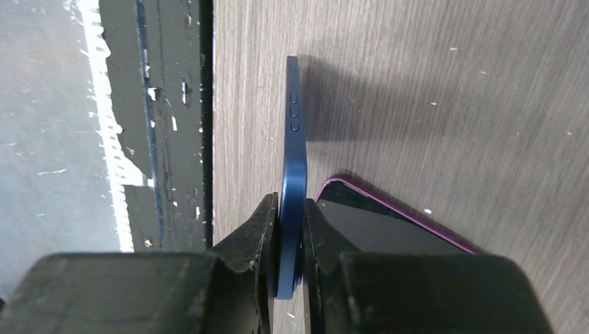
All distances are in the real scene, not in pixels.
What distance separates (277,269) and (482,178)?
0.17 meters

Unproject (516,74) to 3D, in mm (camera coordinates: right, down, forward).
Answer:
(132, -56, 178)

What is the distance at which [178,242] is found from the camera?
13.37 inches

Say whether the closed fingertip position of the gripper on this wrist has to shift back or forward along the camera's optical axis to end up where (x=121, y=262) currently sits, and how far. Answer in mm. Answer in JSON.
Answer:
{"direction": "back", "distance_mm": 116}

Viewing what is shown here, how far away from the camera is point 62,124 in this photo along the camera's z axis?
1.098 ft

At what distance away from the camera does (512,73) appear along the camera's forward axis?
0.18 meters

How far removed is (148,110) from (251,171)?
117 mm

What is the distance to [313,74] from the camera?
8.69 inches

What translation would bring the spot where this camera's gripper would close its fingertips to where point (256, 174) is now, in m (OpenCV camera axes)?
(-0.032, -0.011, 0.121)

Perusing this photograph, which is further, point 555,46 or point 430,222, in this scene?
point 430,222

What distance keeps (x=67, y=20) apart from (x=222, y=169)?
20.2 cm

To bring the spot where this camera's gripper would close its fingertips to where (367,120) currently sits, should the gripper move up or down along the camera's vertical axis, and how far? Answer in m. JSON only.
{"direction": "up", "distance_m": 0.052}

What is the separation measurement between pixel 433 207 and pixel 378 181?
4.4 cm

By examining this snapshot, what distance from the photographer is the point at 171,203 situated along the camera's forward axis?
12.71 inches

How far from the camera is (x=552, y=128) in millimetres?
181

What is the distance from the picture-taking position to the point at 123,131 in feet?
1.00

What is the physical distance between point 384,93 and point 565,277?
0.18m

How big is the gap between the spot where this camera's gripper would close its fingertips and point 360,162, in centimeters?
10.0

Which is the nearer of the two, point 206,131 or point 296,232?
point 296,232

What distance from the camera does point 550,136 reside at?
7.20 inches

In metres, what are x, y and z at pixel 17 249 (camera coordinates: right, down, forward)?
(-0.453, 0.132, 0.483)

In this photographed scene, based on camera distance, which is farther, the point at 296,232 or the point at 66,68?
the point at 66,68

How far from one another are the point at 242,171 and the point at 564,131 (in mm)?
233

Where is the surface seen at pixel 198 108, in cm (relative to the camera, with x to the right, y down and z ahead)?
(-8.7, -5.3, 26.7)

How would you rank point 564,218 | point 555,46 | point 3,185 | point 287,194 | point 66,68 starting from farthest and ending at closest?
point 3,185 → point 66,68 → point 564,218 → point 555,46 → point 287,194

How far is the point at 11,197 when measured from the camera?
16.99 inches

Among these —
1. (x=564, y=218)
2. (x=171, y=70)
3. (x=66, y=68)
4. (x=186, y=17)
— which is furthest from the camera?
(x=66, y=68)
